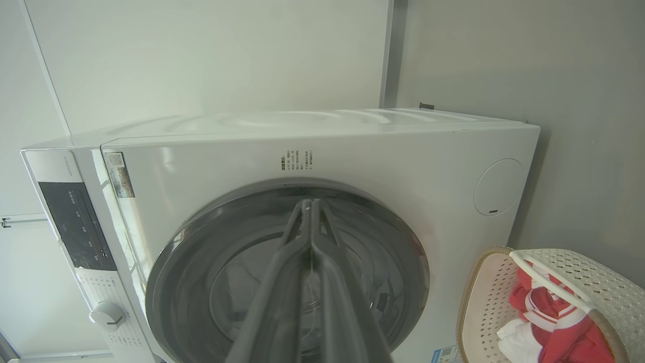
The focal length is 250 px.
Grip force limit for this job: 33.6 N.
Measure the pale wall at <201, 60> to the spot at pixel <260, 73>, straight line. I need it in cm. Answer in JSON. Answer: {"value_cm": 19.1}
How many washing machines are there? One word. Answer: One
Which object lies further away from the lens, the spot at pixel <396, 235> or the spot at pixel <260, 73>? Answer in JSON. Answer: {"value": "spot at pixel <260, 73>"}
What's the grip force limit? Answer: The grip force limit is 33.6 N.
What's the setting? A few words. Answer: A laundry area
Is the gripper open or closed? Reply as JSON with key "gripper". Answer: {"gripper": "closed"}
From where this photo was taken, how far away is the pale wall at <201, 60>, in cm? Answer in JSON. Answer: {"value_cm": 81.0}
